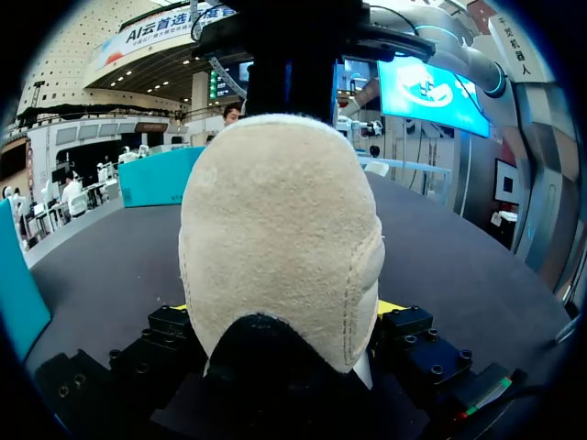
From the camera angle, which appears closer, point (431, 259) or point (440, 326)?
point (440, 326)

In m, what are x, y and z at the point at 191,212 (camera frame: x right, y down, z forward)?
(-0.031, -0.004, 0.054)

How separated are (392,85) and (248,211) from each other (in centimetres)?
168.1

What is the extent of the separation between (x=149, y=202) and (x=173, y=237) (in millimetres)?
295

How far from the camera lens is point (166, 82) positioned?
4.11 meters

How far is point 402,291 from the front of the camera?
14.8 centimetres

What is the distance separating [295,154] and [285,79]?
58 millimetres

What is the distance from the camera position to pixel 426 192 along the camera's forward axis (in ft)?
8.47

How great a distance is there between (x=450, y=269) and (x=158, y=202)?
2.040 ft

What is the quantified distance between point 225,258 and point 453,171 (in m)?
2.13

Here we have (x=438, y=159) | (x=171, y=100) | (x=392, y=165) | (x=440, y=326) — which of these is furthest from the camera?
(x=171, y=100)

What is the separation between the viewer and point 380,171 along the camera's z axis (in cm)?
163.5

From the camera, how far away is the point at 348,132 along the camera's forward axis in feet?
8.95

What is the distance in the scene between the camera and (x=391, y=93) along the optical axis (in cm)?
109.9

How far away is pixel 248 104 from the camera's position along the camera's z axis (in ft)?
0.29

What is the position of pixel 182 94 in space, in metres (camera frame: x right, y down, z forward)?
(-3.998, -4.783, 5.113)

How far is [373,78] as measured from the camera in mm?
3730

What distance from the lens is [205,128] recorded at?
5.74m

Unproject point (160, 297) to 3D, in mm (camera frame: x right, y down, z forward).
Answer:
(-121, 67, 140)

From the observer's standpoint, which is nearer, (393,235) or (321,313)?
(321,313)

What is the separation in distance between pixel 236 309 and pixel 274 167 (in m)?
0.04

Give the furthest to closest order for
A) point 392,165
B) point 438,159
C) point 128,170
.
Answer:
point 438,159 > point 392,165 > point 128,170
